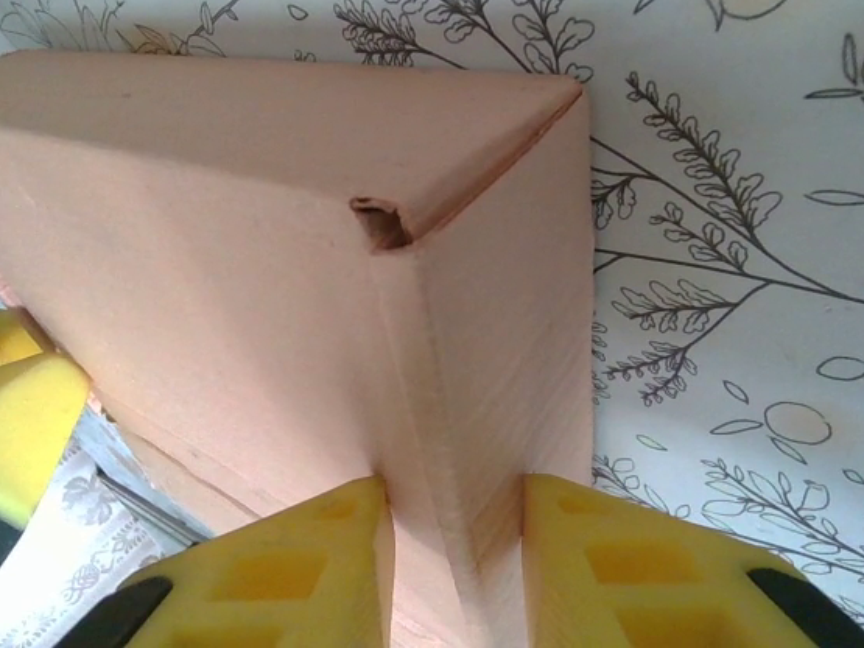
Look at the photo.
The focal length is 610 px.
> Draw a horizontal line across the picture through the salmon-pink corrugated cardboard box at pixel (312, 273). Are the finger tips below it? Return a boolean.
true
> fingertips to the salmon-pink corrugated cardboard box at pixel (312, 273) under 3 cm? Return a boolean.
false
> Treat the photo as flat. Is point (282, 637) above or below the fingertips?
below
